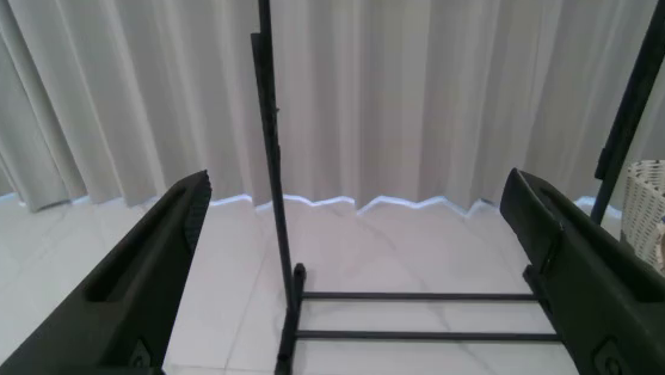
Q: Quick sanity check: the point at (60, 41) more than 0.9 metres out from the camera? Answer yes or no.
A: Yes
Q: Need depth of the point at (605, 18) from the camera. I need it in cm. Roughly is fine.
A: About 122 centimetres
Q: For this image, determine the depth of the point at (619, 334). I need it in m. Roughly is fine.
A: About 0.13 metres
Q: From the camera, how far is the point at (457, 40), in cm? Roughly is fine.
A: About 129 centimetres
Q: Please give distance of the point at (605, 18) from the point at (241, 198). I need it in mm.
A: About 1422 millimetres
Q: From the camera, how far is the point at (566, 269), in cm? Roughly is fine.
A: About 17 centimetres
